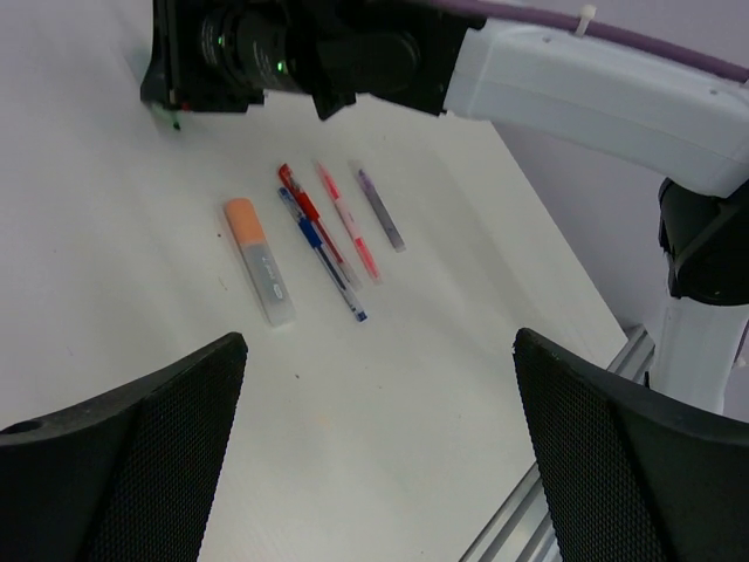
| the orange cap @ <240, 211> left/right of gripper | Left |
| approach-axis distance from the fingertips to the orange cap @ <240, 211> | 22cm |
| TCP advance needed to reach the red pen @ <284, 172> | 30cm |
| the red pen @ <284, 172> lateral offset from jaws | 9cm to the left |
